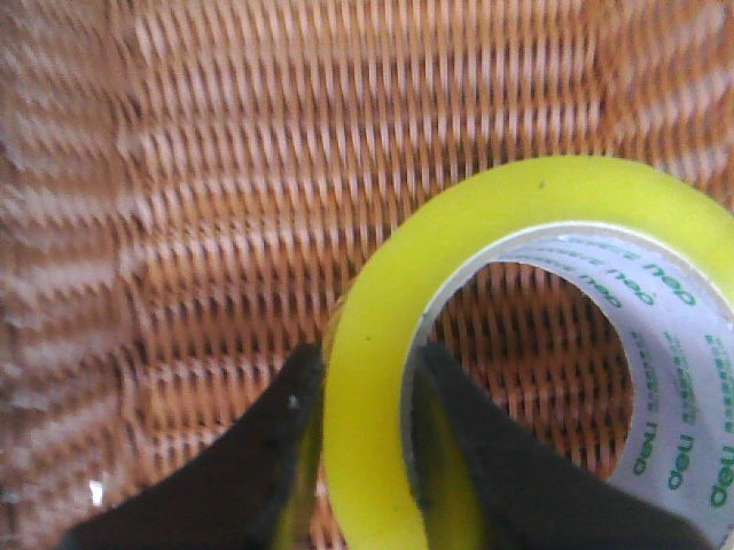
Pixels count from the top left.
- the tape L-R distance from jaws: 5.6 cm right.
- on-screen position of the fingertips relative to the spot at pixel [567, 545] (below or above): Above.
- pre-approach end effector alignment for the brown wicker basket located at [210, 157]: 5.3 cm left, 3.3 cm up.
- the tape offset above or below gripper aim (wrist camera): 3.3 cm up.
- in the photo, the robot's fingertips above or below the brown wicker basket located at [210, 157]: Below.
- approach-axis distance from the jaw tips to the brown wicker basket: 10.1 cm.
